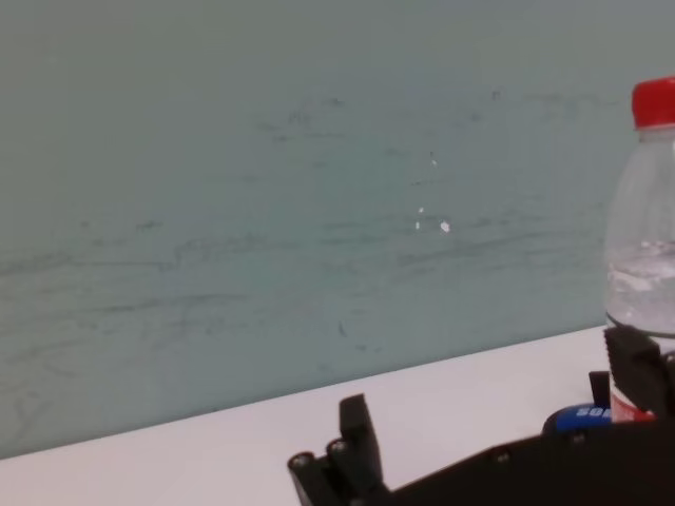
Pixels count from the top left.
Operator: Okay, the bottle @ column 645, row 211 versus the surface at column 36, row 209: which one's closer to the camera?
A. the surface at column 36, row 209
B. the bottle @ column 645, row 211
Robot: B. the bottle @ column 645, row 211
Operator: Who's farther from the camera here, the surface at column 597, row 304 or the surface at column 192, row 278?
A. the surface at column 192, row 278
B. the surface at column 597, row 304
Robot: B. the surface at column 597, row 304
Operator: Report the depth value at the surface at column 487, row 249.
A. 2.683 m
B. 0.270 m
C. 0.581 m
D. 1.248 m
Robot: C. 0.581 m
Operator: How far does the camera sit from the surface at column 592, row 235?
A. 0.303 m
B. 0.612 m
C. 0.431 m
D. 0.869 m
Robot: B. 0.612 m
